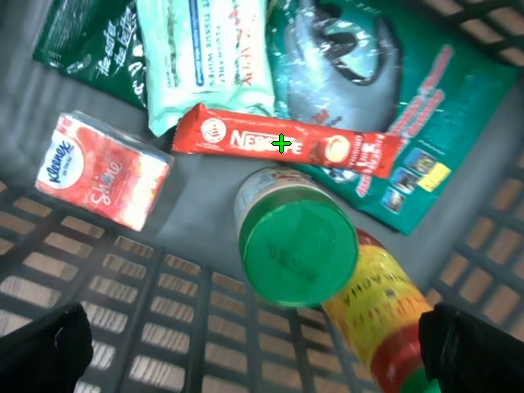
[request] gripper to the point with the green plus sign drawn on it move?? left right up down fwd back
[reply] 1.4 cm to the right / 0.3 cm up / 14.9 cm forward
